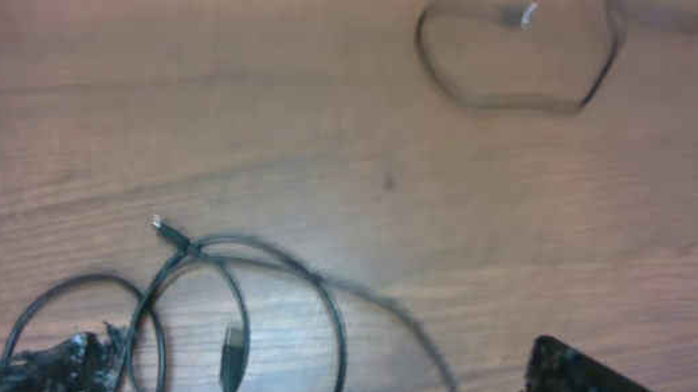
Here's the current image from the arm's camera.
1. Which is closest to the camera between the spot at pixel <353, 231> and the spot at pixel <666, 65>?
The spot at pixel <353, 231>.
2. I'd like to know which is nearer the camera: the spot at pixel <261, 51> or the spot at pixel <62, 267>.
The spot at pixel <62, 267>.
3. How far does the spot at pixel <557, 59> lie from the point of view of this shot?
19.0 inches.
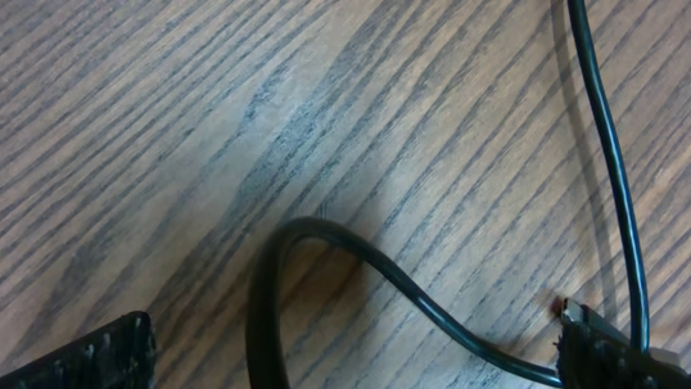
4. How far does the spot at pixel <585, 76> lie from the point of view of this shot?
5.5 inches.
